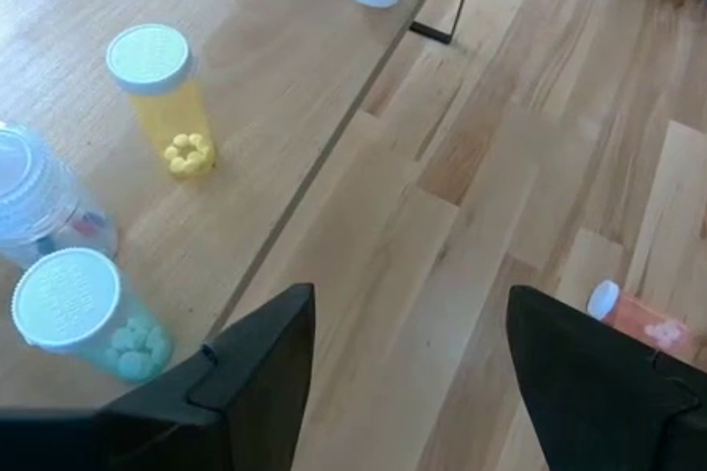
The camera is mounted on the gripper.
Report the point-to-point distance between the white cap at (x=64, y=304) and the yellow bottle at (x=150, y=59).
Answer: 8.3 centimeters.
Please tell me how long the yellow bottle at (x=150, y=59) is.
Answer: 6.4 centimeters.
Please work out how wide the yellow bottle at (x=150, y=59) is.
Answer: 2.3 centimeters.
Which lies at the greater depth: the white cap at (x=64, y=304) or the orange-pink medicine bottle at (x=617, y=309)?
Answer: The orange-pink medicine bottle.
